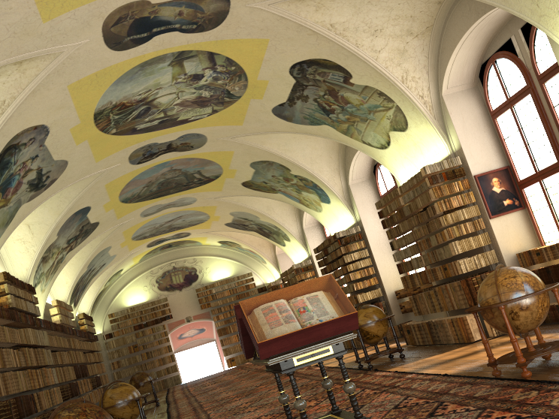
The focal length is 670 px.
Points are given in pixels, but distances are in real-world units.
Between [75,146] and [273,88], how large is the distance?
16.6ft

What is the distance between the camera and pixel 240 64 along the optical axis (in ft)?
49.1

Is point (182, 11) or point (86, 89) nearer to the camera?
point (182, 11)

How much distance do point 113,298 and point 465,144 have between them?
27.5 metres

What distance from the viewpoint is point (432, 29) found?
1407 cm

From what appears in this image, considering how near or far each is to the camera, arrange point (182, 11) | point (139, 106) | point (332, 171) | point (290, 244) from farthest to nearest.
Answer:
point (290, 244) > point (332, 171) > point (139, 106) > point (182, 11)

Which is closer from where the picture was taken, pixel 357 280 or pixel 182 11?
pixel 182 11

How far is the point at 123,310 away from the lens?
36821 mm

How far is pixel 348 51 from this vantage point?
14.1 metres

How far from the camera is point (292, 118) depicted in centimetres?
1819

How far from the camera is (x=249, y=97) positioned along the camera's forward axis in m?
16.9

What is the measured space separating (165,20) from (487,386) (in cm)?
837

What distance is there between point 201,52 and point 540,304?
28.4 ft

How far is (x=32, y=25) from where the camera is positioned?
10371 millimetres

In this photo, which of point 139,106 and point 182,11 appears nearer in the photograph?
point 182,11

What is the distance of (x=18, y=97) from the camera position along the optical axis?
39.6 feet

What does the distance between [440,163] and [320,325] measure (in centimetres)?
771

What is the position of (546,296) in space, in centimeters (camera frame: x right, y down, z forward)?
(345, 112, 876)

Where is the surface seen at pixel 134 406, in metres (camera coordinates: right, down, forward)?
(-3.07, 4.18, 14.00)

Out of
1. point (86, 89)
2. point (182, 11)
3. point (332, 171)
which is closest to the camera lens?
point (182, 11)

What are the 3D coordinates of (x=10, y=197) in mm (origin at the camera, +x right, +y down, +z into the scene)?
(-6258, -272, 15298)

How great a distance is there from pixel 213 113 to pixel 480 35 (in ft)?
23.7

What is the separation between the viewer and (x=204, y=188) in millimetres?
25917
